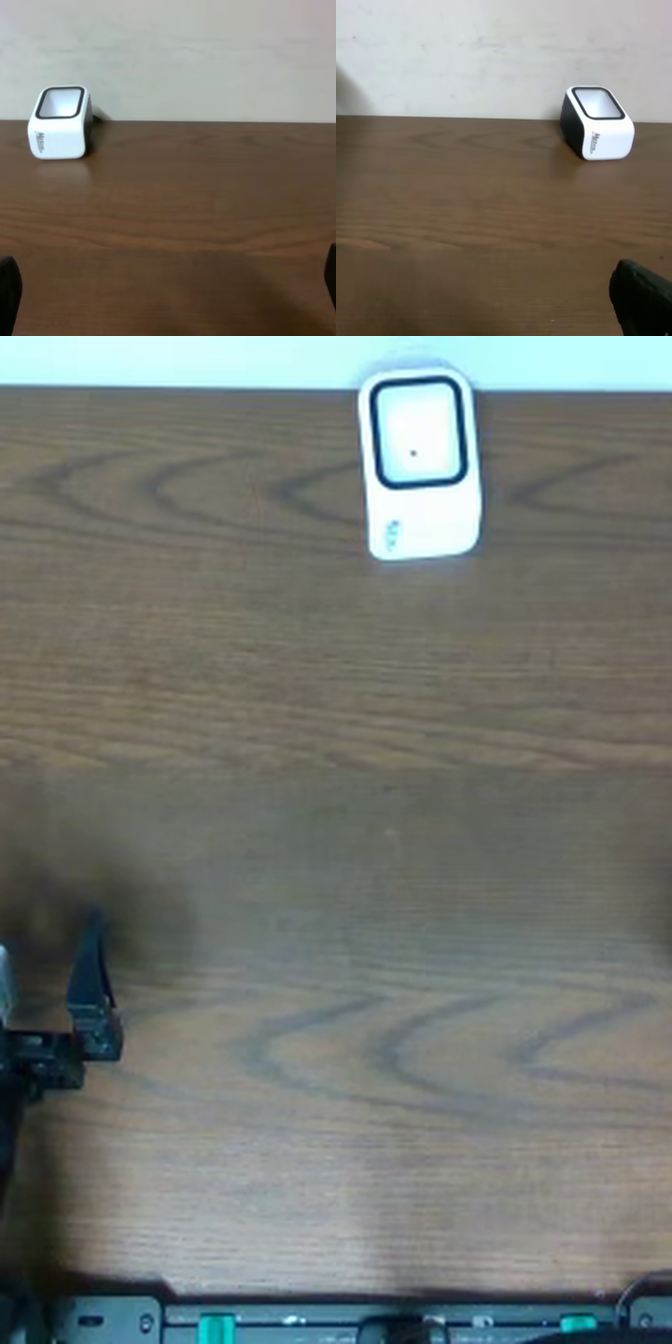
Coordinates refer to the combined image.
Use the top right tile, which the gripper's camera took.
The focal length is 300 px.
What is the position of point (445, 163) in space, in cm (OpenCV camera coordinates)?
(-9.1, -0.7, 46.3)

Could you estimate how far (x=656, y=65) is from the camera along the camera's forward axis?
62.4cm

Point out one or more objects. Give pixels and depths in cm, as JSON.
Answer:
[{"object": "scanner", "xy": [598, 125], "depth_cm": 49.0}]

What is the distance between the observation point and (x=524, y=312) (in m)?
0.269

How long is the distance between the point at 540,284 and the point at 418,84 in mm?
429

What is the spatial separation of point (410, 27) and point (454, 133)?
198 mm

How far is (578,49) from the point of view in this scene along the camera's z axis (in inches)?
22.85

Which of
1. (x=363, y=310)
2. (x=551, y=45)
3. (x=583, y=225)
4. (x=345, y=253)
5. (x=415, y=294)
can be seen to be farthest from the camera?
(x=551, y=45)

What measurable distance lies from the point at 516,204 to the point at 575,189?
0.317ft

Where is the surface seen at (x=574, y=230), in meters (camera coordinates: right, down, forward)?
(0.081, 0.074, 0.369)

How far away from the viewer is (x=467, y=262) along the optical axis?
307 millimetres

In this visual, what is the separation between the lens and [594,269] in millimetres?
322

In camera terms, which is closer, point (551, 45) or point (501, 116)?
point (551, 45)

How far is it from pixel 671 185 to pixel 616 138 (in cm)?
10.3

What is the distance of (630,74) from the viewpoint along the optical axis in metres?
0.624

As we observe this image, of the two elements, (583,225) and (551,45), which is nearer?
(583,225)

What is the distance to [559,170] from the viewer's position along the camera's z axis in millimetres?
483

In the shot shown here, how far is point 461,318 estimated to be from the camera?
10.01 inches
